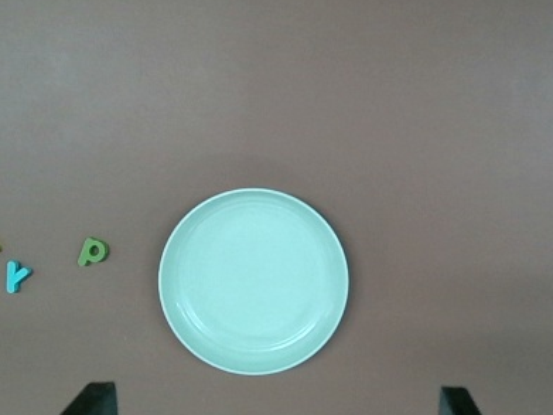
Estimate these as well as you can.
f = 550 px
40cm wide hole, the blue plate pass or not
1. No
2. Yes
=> 2. Yes
